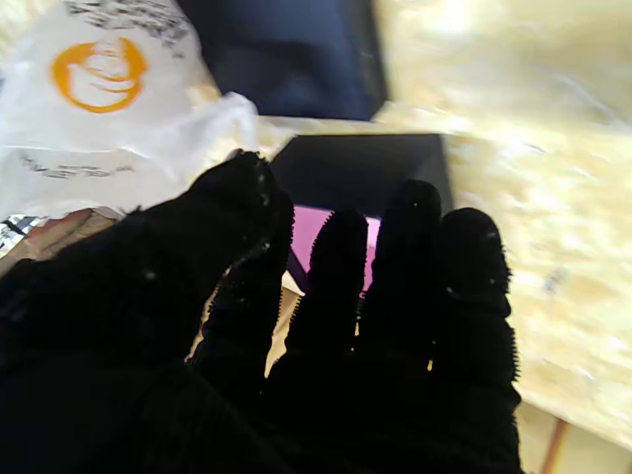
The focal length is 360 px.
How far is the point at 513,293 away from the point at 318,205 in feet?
0.611

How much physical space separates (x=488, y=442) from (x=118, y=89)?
0.738ft

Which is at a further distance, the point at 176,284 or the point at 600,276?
the point at 600,276

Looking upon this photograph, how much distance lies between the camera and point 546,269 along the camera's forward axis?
26.5cm

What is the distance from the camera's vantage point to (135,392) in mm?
51

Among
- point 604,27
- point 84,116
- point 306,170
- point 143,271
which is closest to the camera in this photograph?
point 143,271

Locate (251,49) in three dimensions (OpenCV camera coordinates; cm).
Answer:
(-4.1, -11.7, 22.2)

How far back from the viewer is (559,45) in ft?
0.542

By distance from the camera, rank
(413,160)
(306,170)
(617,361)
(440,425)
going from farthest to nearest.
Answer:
(617,361), (306,170), (413,160), (440,425)

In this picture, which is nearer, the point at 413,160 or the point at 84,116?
the point at 84,116

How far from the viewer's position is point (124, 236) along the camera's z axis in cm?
6.0

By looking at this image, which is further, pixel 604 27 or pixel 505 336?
pixel 604 27

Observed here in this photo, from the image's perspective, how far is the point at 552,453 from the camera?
0.427 m

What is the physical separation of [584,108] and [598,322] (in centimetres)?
17.2

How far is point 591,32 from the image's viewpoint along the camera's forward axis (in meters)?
0.156

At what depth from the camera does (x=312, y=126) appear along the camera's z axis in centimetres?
28.1

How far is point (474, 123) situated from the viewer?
0.212 metres

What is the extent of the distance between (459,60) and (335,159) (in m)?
0.091

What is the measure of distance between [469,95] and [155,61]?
0.179 meters

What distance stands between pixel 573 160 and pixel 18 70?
28.7cm

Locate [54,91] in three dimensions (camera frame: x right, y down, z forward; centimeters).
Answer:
(-13.6, -7.6, 17.4)

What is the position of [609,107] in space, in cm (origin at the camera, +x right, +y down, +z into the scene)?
(12.9, -5.7, 17.3)

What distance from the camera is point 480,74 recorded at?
7.51 inches
